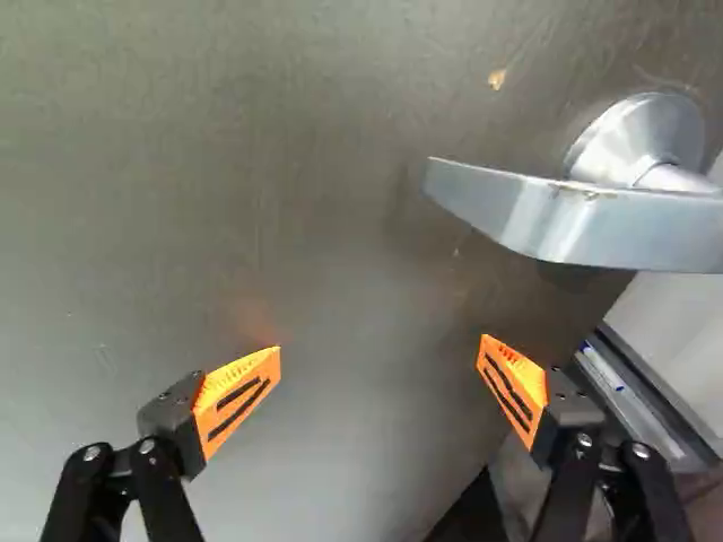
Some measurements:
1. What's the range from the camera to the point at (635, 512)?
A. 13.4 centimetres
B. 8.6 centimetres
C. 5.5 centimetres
B.
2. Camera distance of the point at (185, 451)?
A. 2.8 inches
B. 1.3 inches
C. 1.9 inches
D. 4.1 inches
D.
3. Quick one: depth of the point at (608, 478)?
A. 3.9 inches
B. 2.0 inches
A.
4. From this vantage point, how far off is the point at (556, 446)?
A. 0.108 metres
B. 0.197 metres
A.
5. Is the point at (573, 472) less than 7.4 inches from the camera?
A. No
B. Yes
B.
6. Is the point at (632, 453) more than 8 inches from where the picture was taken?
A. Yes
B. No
B.
